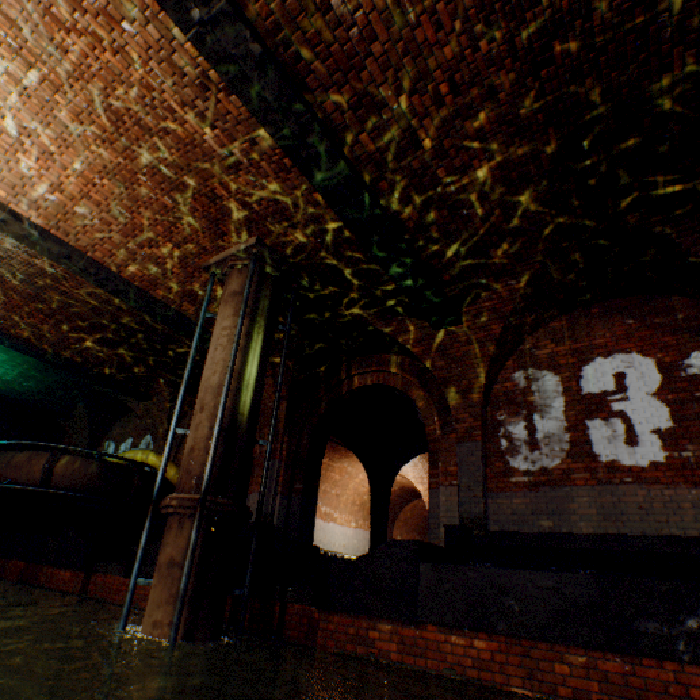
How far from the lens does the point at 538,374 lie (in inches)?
327

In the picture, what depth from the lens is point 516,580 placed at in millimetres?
4926

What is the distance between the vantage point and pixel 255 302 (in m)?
7.39

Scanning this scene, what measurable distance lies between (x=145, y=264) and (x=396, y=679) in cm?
762

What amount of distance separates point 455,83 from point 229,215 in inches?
147

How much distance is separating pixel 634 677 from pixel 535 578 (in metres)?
1.12

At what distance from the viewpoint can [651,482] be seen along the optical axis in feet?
21.7

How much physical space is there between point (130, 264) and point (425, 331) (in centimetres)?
572

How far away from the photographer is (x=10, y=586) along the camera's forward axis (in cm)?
1106

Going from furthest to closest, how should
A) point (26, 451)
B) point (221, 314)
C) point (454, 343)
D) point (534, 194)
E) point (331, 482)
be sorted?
point (331, 482) > point (26, 451) > point (454, 343) > point (221, 314) > point (534, 194)

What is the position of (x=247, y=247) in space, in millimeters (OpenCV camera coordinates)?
(-1781, -1737, 7431)

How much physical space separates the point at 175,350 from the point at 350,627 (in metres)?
8.15

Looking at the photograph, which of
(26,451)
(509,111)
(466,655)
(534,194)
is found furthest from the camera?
(26,451)

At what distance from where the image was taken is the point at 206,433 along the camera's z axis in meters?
6.21

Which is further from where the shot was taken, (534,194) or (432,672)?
(534,194)

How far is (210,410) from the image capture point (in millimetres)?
6391

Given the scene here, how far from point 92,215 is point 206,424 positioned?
3.92 m

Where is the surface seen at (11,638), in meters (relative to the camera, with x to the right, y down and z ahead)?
(-8.52, 7.24, 9.96)

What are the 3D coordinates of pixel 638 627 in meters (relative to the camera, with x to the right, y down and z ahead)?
(2.79, 2.71, 4.22)

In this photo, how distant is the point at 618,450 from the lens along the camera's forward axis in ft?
23.1

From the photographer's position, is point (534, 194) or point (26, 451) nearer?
point (534, 194)

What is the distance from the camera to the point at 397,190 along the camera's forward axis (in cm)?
604

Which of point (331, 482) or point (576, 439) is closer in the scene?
point (576, 439)
